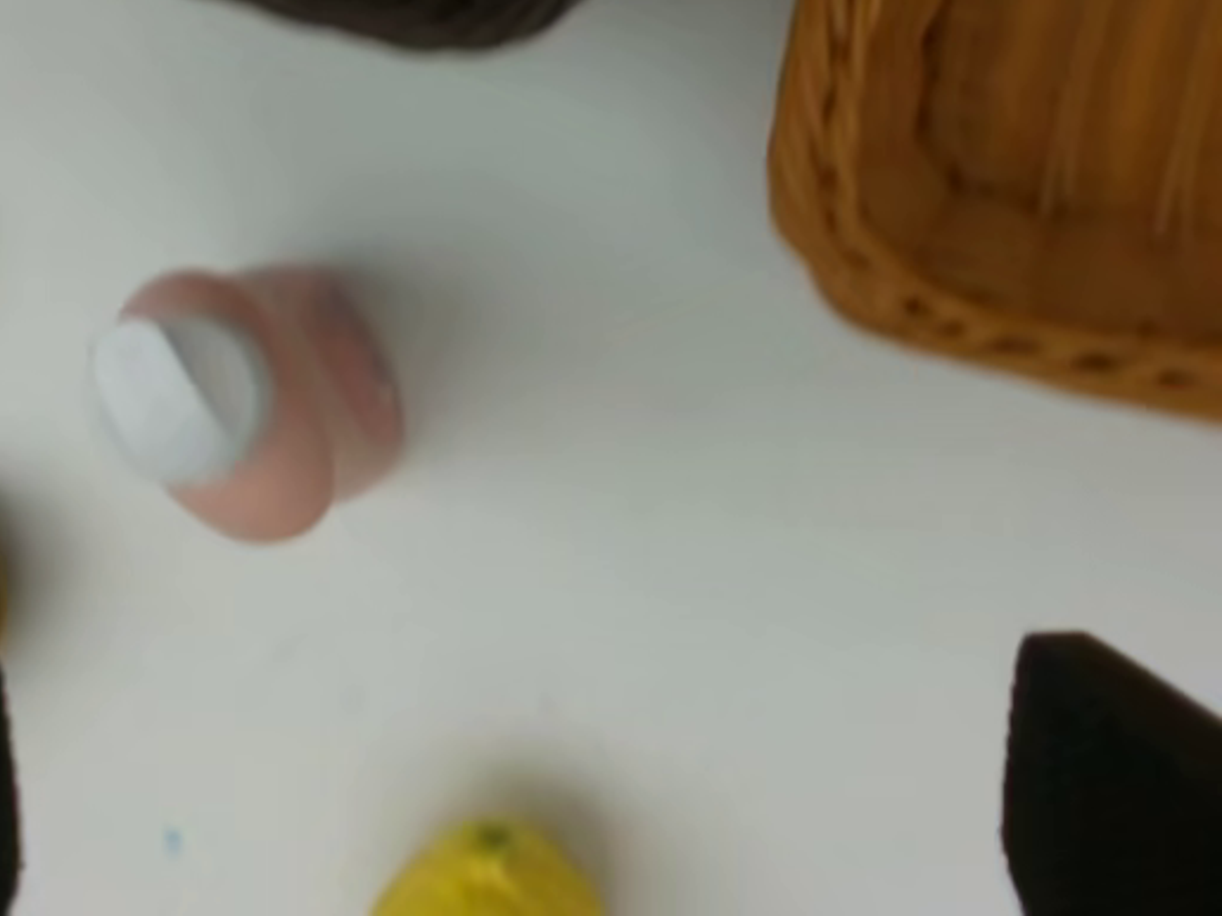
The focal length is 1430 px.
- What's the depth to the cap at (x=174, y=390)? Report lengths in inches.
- 8.9 inches.
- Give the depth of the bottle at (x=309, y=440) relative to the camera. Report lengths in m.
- 0.252 meters.
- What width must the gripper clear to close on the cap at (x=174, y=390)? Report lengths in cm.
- 2.5 centimeters.
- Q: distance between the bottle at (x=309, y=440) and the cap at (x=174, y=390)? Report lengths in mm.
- 34 millimeters.
